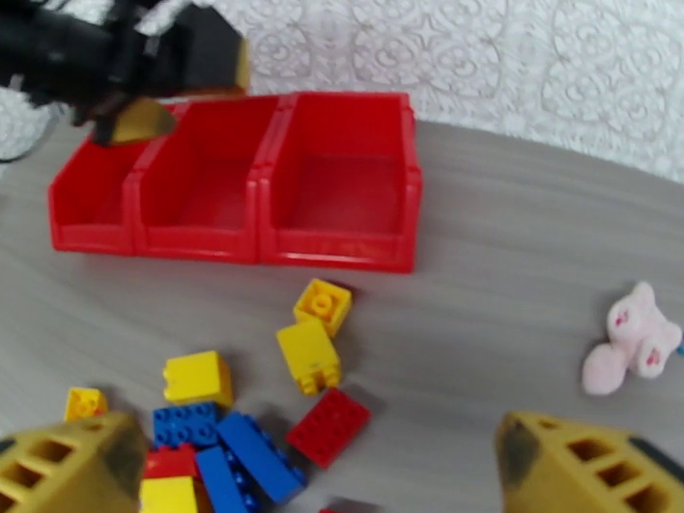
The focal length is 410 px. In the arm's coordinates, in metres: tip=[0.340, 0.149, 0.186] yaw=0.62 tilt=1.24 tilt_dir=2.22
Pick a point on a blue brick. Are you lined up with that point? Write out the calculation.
Blue brick: pixel (254, 449)
Going straight down, the gripper lands at: (358, 505)
Offset right in the picture ~ -0.061 m
Offset up in the picture ~ 0.034 m
Picture right, in the arm's axes = (cos(yaw), sin(yaw)) = (cos(0.62), sin(0.62)) = (0.814, 0.581)
Picture up, in the arm's axes = (-sin(yaw), cos(yaw)) = (-0.581, 0.814)
Move = offset right * picture right + offset up * picture up = -0.061 * (0.814, 0.581) + 0.034 * (-0.581, 0.814) = (-0.069, -0.008) m
New position = tip + move = (0.340, 0.149) + (-0.069, -0.008) = (0.271, 0.141) m
Length of the move = sqrt((-0.069)**2 + (-0.008)**2) = 0.069 m
Lined up (within 0.02 m)? 0.069 >= 0.02, so no
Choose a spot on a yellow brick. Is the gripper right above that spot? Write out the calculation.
Yellow brick: pixel (198, 378)
Going straight down, the gripper lands at: (358, 505)
Offset right in the picture ~ -0.103 m
Offset up in the picture ~ 0.082 m
Picture right, in the arm's axes = (cos(yaw), sin(yaw)) = (cos(0.62), sin(0.62)) = (0.814, 0.581)
Picture up, in the arm's axes = (-sin(yaw), cos(yaw)) = (-0.581, 0.814)
Move = offset right * picture right + offset up * picture up = -0.103 * (0.814, 0.581) + 0.082 * (-0.581, 0.814) = (-0.131, 0.007) m
New position = tip + move = (0.340, 0.149) + (-0.131, 0.007) = (0.209, 0.156) m
Length of the move = sqrt((-0.131)**2 + 0.007**2) = 0.131 m
Lined up (within 0.02 m)? 0.131 >= 0.02, so no
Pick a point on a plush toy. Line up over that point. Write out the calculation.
Plush toy: pixel (643, 339)
Going straight down, the gripper lands at: (358, 505)
Offset right in the picture ~ 0.224 m
Offset up in the picture ~ 0.069 m
Picture right, in the arm's axes = (cos(yaw), sin(yaw)) = (cos(0.62), sin(0.62)) = (0.814, 0.581)
Picture up, in the arm's axes = (-sin(yaw), cos(yaw)) = (-0.581, 0.814)
Move = offset right * picture right + offset up * picture up = 0.224 * (0.814, 0.581) + 0.069 * (-0.581, 0.814) = (0.142, 0.186) m
New position = tip + move = (0.340, 0.149) + (0.142, 0.186) = (0.482, 0.335) m
Length of the move = sqrt(0.142**2 + 0.186**2) = 0.234 m
Lined up to begin with (within 0.02 m)? 0.234 >= 0.02, so no
